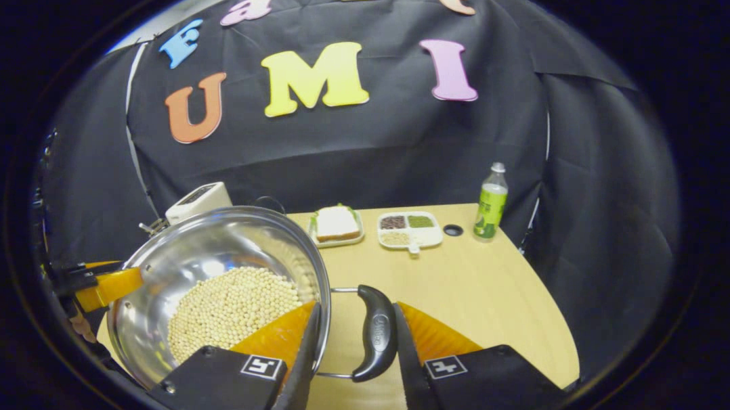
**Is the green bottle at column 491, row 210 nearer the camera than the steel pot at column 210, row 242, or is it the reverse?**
Of the green bottle at column 491, row 210 and the steel pot at column 210, row 242, nearest the camera position is the steel pot.

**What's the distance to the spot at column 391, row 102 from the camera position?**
In this image, the depth of the spot at column 391, row 102 is roughly 65.0 centimeters.

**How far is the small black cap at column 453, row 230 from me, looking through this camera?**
In camera coordinates, the small black cap at column 453, row 230 has a depth of 53.7 centimeters.

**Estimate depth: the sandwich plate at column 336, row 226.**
The distance from the camera to the sandwich plate at column 336, row 226 is 54.5 centimeters.

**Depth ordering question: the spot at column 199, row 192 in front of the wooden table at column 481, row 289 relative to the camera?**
No.

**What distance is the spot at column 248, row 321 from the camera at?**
In camera coordinates, the spot at column 248, row 321 has a depth of 16.2 centimeters.

